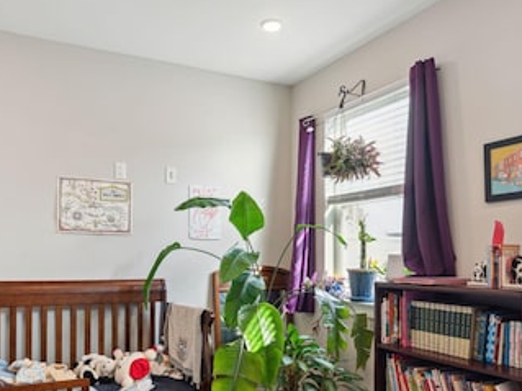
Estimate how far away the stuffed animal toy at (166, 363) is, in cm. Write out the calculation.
Opposite edges: (152, 351), (183, 379)
True size ~ 27.5 cm
Size in pixels = sqrt((183 - 152)**2 + (379 - 351)**2) = 42 px
Focal length ~ 470 px
Distance = focal length * true size / size in pixels = 470 * 27.5 / 42 = 307.7 cm
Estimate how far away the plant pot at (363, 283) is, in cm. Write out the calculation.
Opposite edges: (362, 268), (362, 302)
True size ~ 23.3 cm
Size in pixels = 302 - 268 = 34 px
Distance = focal length * true size / size in pixels = 470 * 23.3 / 34 = 322.1 cm
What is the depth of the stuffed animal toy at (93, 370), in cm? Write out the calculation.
Opposite edges: (74, 368), (116, 368)
True size ~ 26.4 cm
Size in pixels = 116 - 74 = 42 px
Distance = focal length * true size / size in pixels = 470 * 26.4 / 42 = 295.4 cm
